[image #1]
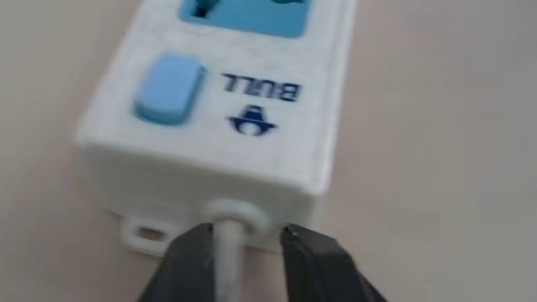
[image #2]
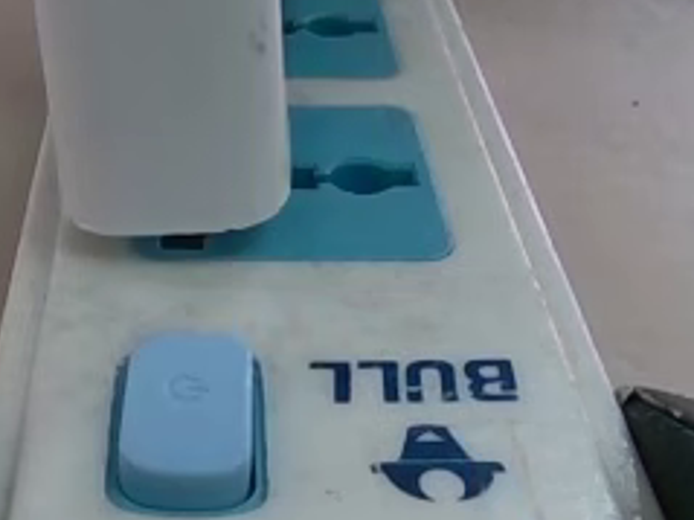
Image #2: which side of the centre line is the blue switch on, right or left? left
